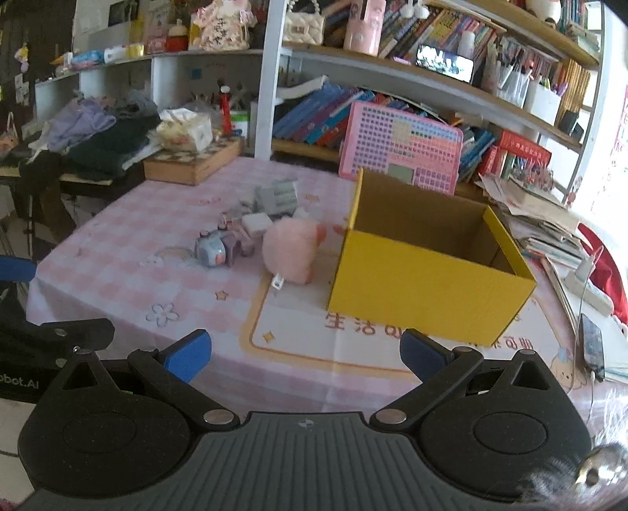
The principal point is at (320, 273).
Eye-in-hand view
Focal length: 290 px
Question: where is the pink plush toy relative to the camera? answer as x, y, z in meters, using x right, y up, z backward.
Answer: (-0.016, 0.022, -0.358)

